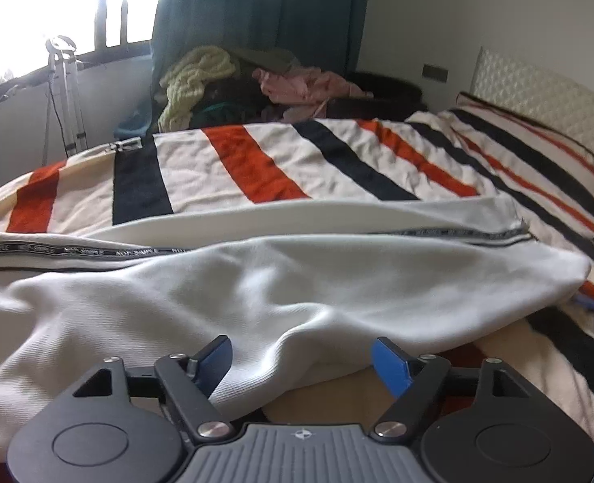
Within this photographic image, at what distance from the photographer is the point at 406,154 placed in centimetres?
69.7

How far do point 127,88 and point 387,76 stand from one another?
1633mm

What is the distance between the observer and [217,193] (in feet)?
1.49

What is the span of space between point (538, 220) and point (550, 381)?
0.48 metres

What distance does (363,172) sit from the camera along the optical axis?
585mm

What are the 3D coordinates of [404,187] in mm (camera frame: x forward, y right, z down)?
(551, 204, -106)

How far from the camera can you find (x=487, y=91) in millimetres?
1173

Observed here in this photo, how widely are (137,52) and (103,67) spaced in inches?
8.72

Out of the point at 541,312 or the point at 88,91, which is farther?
the point at 88,91

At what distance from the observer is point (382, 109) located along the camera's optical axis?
4.309ft

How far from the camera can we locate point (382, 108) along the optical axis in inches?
51.81

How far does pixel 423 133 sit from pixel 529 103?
0.79 meters

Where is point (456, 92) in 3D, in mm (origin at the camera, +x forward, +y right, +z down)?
(1417, 906, -886)

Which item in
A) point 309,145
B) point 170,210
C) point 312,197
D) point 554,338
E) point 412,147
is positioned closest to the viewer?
point 554,338

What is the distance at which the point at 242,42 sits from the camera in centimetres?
147.5

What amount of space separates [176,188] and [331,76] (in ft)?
4.39

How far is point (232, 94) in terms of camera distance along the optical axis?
49.14 inches

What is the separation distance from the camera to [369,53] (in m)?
1.85

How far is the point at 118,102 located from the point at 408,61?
1.75 meters

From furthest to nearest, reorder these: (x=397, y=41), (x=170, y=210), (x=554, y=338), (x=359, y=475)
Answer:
(x=397, y=41) > (x=170, y=210) > (x=554, y=338) > (x=359, y=475)

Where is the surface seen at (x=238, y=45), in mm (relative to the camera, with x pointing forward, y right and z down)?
(1470, -345, -1151)

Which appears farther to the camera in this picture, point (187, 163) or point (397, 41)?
point (397, 41)
